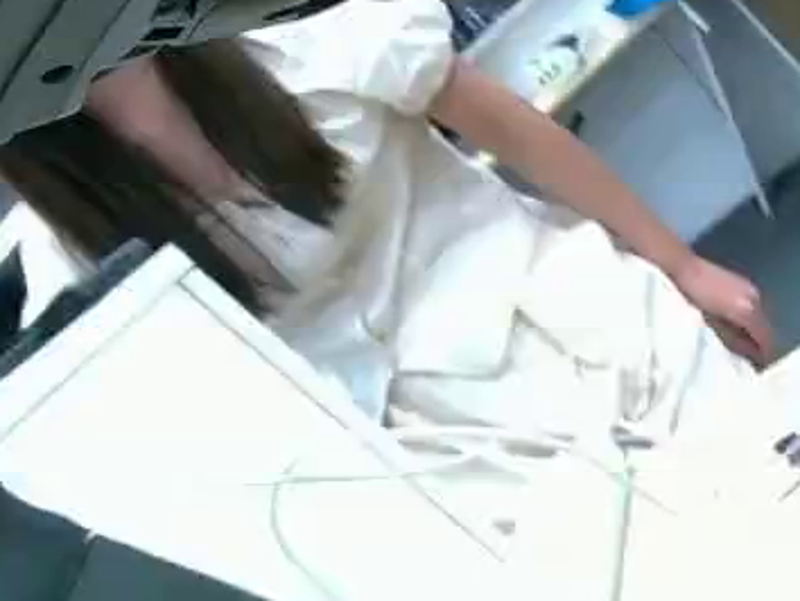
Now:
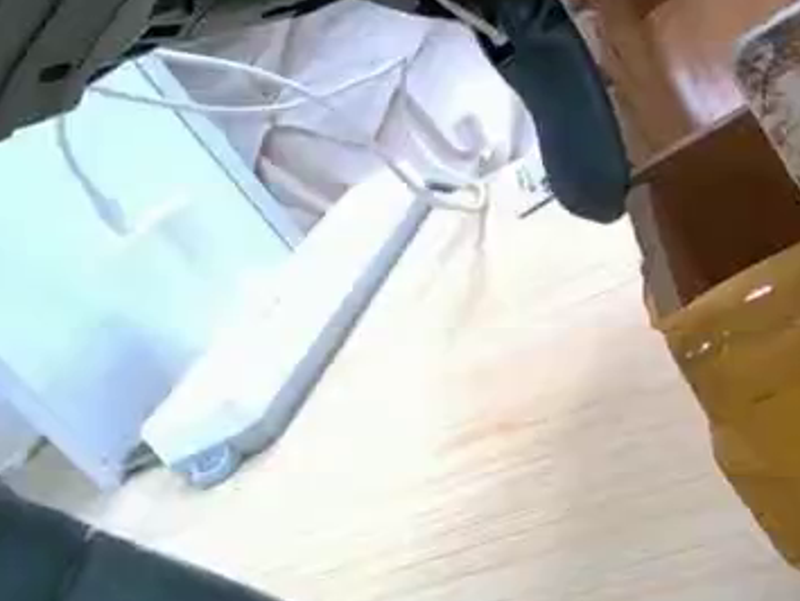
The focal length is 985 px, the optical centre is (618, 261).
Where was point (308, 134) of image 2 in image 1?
[444, 377]
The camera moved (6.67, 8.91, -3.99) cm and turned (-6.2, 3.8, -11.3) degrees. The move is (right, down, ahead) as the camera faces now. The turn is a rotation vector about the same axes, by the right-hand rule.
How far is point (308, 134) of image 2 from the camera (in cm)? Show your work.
Same point in image 1: (444, 377)
Lens distortion: small
Corrected for the turn = (444, 377) rotated by (6.2, -3.8, 11.3) degrees = (368, 228)
Disparity in y = 228 − 134 = 94 px
Pixels from centre = 228 − 261 = -33 px
Depth = (focal length × move down − pixels from centre × move ahead) / disparity = (985 × 8.91 − (-33) × (-3.99)) / 94 = (8776.35 − 131.67) / 94 = 8644.68 / 94 = 92.0 cm
